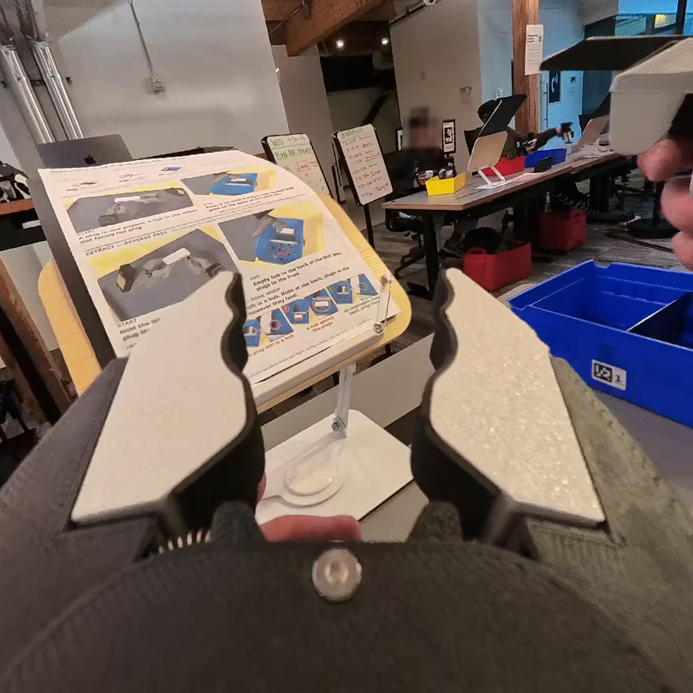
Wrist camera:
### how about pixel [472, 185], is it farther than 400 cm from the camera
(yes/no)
No.

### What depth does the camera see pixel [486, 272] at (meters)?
Roughly 2.766 m.

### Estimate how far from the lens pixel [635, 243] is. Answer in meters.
Roughly 3.130 m.

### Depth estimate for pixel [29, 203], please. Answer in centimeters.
Roughly 113.2 cm.

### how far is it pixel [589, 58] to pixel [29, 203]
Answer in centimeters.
Roughly 147.0 cm.

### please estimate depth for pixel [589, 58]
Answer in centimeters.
Roughly 20.3 cm.

